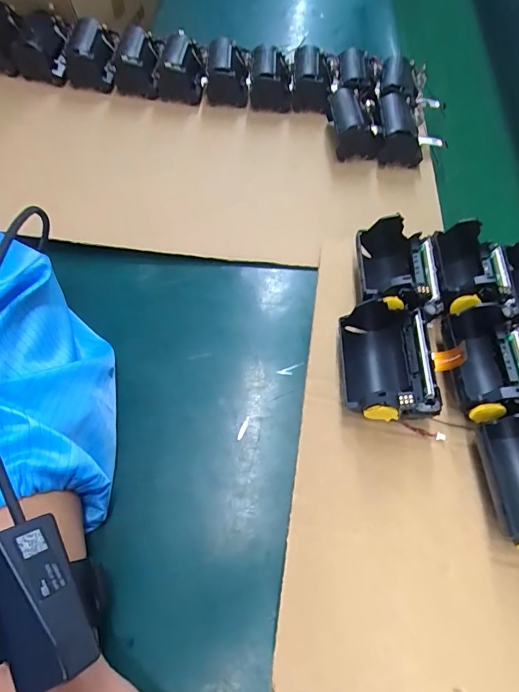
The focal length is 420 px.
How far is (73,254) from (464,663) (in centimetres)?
41.1

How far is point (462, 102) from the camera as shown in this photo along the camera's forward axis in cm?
51.1

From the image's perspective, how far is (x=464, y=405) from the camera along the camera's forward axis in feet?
0.83

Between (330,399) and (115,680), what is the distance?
19.5 cm

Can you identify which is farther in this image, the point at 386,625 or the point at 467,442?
the point at 467,442

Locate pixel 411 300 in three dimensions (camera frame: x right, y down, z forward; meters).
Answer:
(0.099, -0.030, 0.273)

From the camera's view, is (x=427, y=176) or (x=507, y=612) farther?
(x=427, y=176)

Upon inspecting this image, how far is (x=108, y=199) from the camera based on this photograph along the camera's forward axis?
0.46 metres

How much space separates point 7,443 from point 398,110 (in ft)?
1.46

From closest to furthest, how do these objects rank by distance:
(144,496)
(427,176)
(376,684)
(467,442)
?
(376,684) < (467,442) < (144,496) < (427,176)

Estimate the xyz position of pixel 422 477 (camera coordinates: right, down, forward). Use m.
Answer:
(0.098, 0.079, 0.251)

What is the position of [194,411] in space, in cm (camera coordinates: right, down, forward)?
(-5.1, 5.2, 32.9)

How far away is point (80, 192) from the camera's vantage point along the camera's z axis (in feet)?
1.44

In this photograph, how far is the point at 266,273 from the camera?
38.1 cm

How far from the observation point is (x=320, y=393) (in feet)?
0.89

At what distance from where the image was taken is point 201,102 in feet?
1.49

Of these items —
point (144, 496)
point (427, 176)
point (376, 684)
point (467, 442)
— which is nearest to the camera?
point (376, 684)

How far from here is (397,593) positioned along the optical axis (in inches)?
8.85

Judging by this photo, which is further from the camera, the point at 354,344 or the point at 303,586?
the point at 354,344

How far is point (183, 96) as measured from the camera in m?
0.47

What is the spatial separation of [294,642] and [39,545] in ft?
0.44

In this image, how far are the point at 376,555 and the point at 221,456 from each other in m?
0.13

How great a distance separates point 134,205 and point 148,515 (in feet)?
1.19
